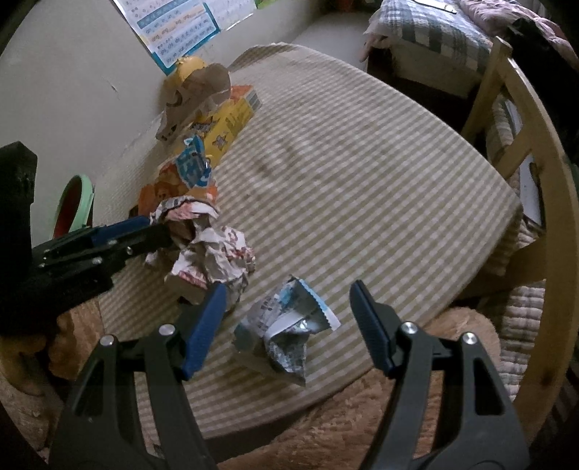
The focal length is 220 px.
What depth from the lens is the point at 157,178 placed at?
0.188m

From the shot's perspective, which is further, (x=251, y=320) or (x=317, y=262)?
(x=317, y=262)

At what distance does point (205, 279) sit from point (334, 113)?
9.24 inches

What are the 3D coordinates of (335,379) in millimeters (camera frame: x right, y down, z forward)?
(37, 117, 152)

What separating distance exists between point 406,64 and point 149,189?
0.559 metres

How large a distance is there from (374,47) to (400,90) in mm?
132

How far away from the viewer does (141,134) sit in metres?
0.356

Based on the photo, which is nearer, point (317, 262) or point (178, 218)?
point (178, 218)

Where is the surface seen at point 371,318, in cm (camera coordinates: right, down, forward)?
(3.4, 3.5, 8.5)

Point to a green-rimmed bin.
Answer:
(77,205)

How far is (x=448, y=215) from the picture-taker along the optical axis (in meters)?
0.172

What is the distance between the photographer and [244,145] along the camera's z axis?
10.21 inches

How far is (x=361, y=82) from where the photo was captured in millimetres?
254

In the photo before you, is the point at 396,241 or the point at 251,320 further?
the point at 396,241

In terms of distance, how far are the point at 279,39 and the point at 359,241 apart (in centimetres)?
157.2

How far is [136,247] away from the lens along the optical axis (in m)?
0.129

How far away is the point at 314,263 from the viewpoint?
0.190 meters

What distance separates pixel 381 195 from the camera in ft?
0.640
